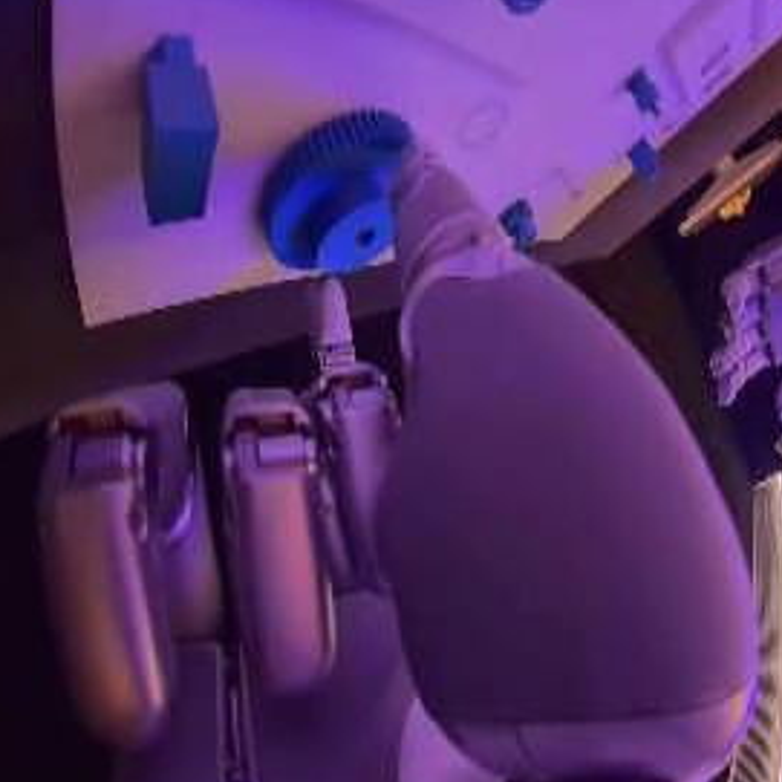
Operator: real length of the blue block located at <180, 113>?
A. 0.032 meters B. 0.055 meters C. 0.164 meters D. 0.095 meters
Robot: A
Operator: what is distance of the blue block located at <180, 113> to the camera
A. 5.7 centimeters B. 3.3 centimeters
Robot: A
